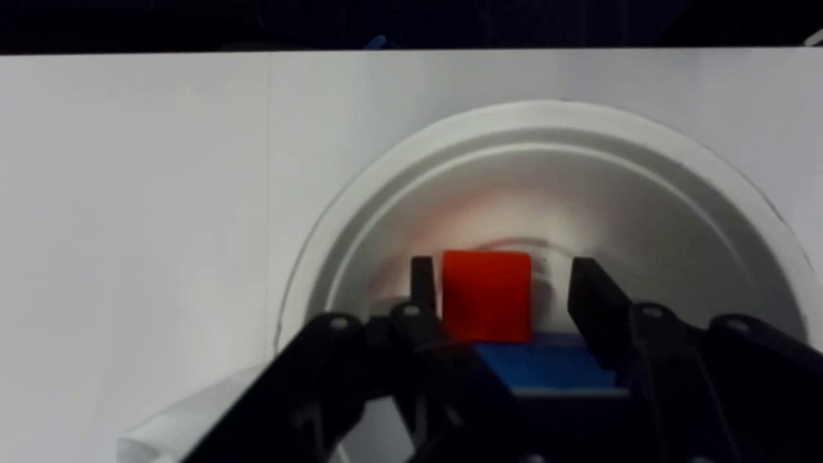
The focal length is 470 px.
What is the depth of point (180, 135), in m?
0.21
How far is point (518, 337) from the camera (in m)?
0.17
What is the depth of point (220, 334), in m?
0.21
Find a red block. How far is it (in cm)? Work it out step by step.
Pixel: (487, 277)
Opposite edges: (486, 252), (486, 341)
Size in pixels = 341 - 252 = 89 px
Actual size ≈ 3.2 cm
Depth = focal length × actual size / size in pixels = 470 × 3.2 / 89 = 16.9 cm
